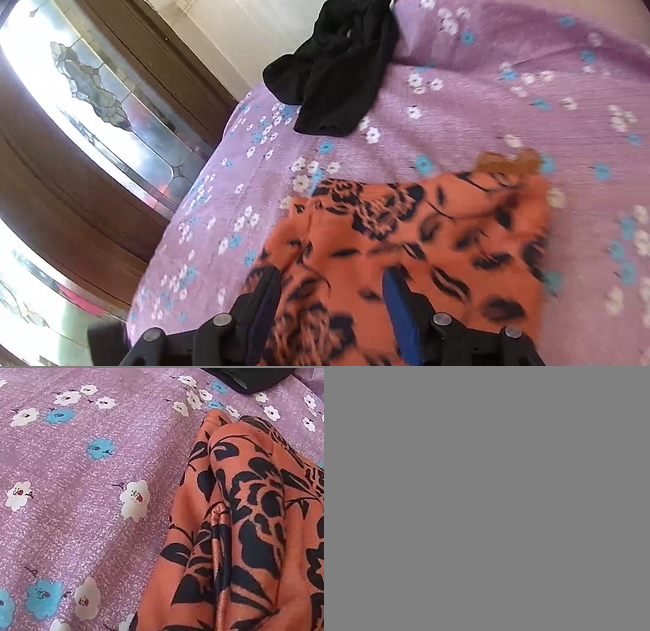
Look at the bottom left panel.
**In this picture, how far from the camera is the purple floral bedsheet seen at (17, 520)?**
The purple floral bedsheet seen at (17, 520) sits about 5.5 inches away.

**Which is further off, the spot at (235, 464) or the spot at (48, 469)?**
The spot at (48, 469) is the farther one.

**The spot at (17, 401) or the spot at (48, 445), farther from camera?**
That would be the spot at (17, 401).

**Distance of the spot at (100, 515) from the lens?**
6.1 inches.

